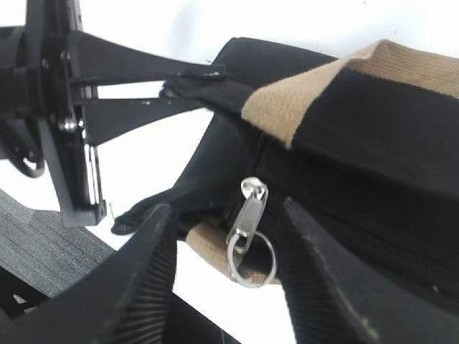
The side offset from the fingertips to the tan strap near (276, 107) works out to 2.2 centimeters to the right.
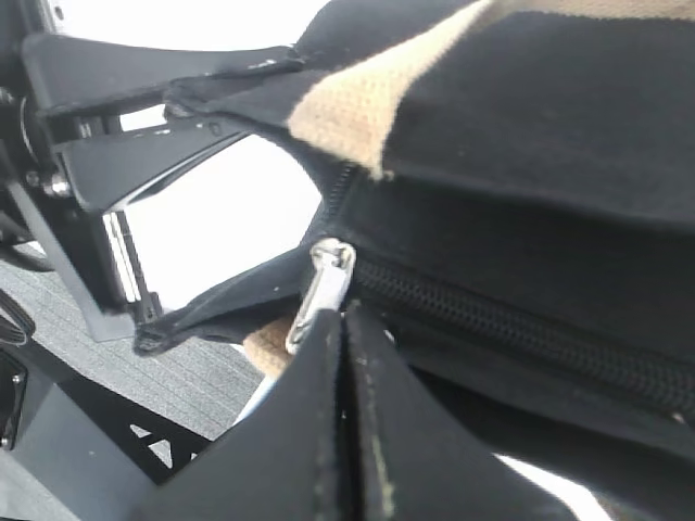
The side offset from the fingertips to the black bag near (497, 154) works out to 3.6 centimeters to the right.
